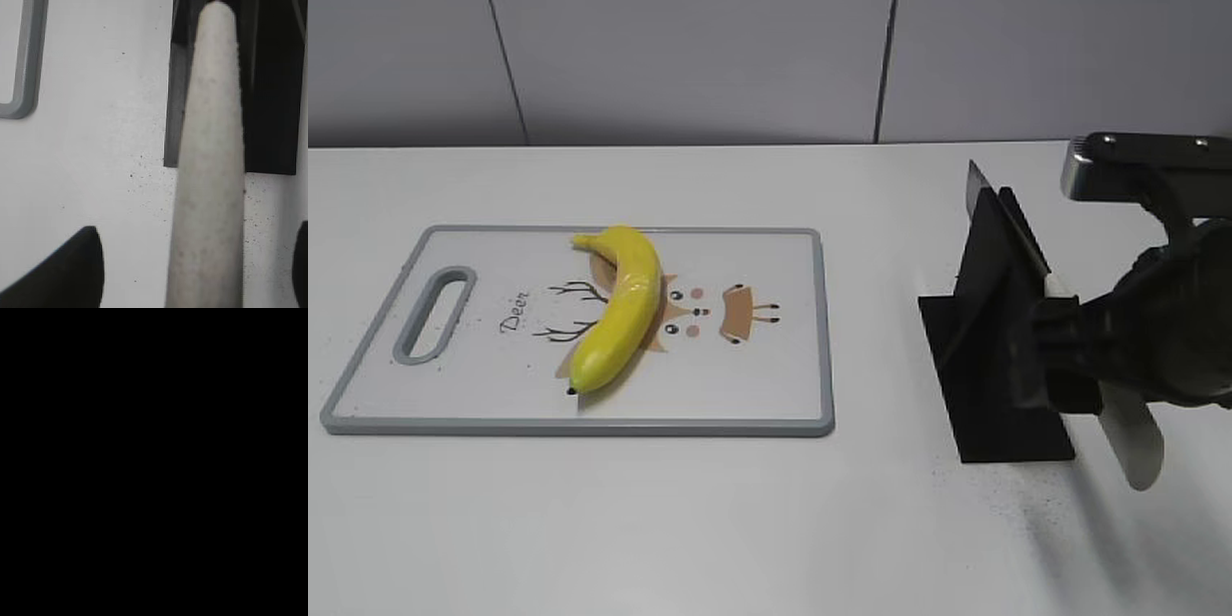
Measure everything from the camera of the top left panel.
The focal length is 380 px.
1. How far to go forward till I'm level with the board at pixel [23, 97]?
13.9 centimetres
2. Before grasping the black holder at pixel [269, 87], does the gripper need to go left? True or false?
false
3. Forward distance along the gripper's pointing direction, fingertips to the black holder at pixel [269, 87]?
12.3 centimetres
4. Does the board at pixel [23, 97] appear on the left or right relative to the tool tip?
left
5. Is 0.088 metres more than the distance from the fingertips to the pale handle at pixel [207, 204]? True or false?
true
